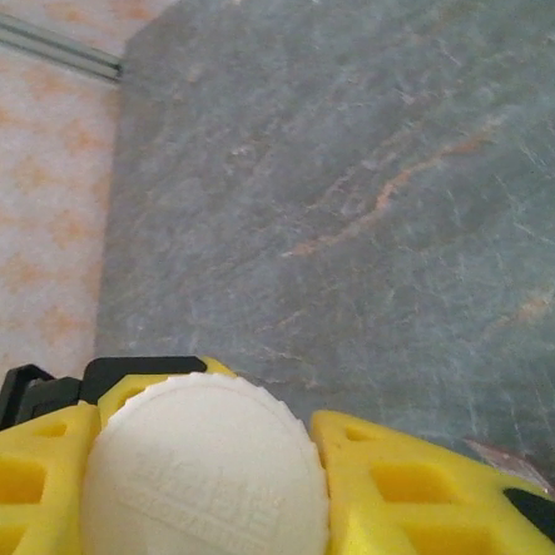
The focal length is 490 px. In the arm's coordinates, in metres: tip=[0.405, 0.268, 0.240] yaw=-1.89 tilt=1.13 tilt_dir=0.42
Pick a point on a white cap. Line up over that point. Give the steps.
White cap: at (203, 467)
Going straight down, the gripper lands: right of the image
Offset right in the image ≈ 0.013 m (measured in the arm's xy plane; from this camera angle, the point appears left of the landing spot)
Offset up in the image ≈ -0.004 m
Image right, in the arm's axes = (cos(yaw), sin(yaw)) = (cos(-1.89), sin(-1.89)) = (-0.314, -0.949)
Image up, in the arm's axes = (-sin(yaw), cos(yaw)) = (0.949, -0.314)
Move = offset right × image right + offset up × image up = 0.013 × (-0.314, -0.949) + (-0.004) × (0.949, -0.314) = (-0.008, -0.011) m
Target = tip + move = (0.405, 0.268) + (-0.008, -0.011) = (0.397, 0.257) m
Distance to move = √((-0.008)² + (-0.011)²) = 0.014 m
Lined up before the move (within 0.02 m)? 0.014 < 0.02, so yes
